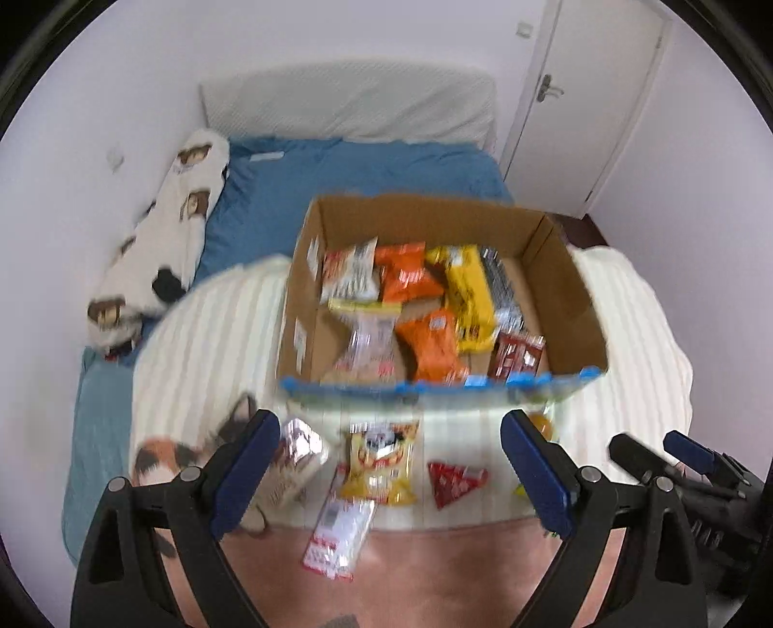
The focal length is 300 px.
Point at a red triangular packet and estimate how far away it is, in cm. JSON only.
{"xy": [452, 482], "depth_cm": 28.6}
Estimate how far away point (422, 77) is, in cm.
107.9
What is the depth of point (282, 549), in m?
0.25
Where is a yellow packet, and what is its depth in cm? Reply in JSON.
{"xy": [468, 297], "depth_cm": 37.0}
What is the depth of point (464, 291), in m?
0.37
